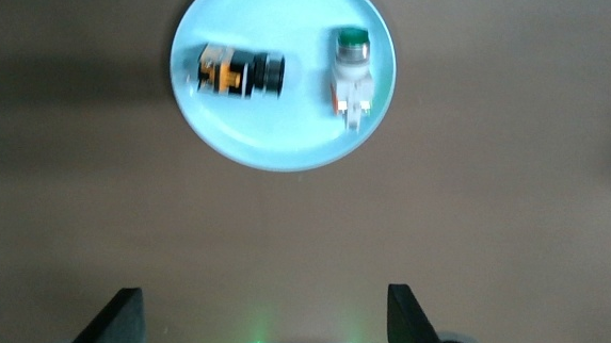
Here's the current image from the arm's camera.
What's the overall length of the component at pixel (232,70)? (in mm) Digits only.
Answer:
66
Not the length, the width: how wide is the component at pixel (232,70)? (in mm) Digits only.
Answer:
37
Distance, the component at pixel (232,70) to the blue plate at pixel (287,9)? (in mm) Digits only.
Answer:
66
